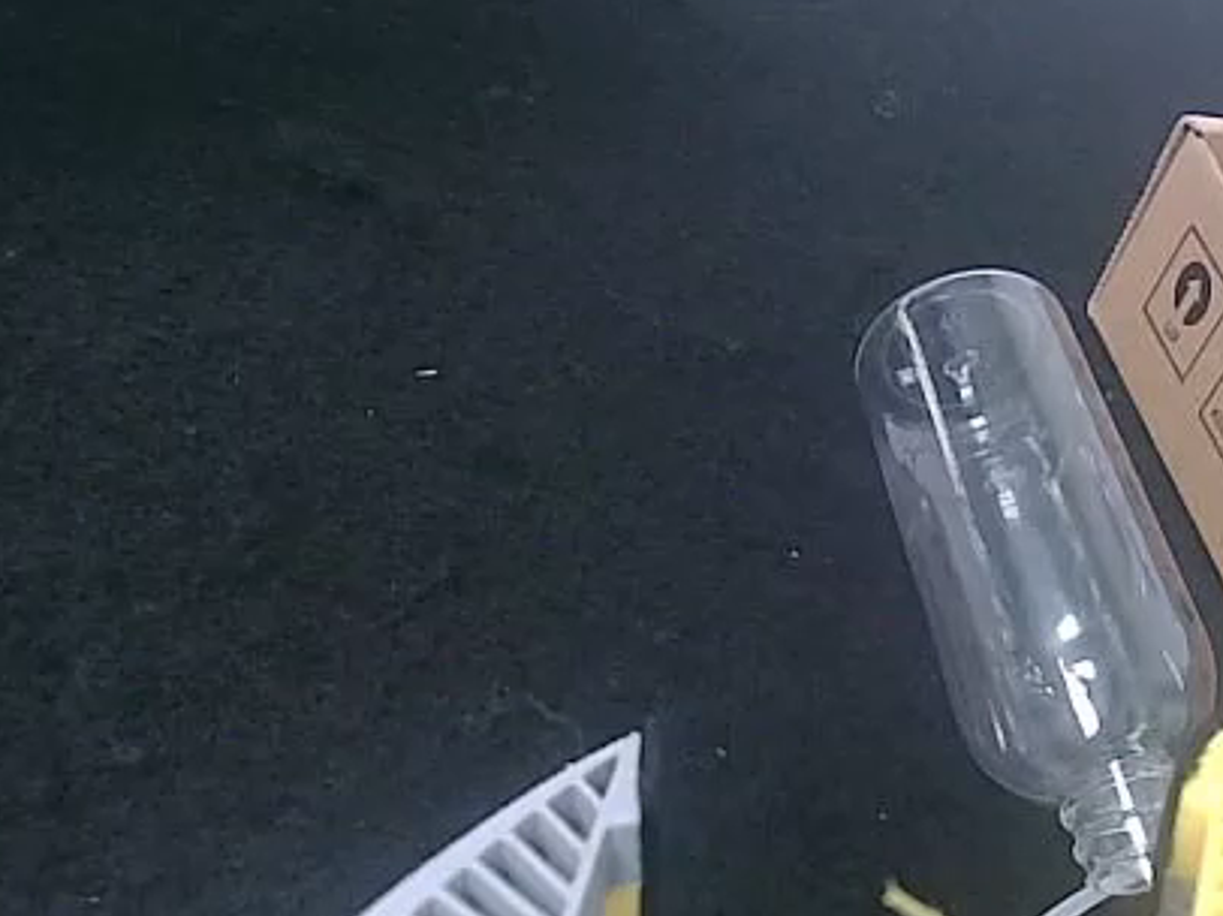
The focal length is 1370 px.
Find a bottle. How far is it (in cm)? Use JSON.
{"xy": [1076, 670], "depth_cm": 21.2}
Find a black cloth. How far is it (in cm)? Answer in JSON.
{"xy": [387, 263], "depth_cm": 26.0}
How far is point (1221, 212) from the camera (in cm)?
27.1
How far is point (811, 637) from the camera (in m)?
0.232
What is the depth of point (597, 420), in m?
0.250
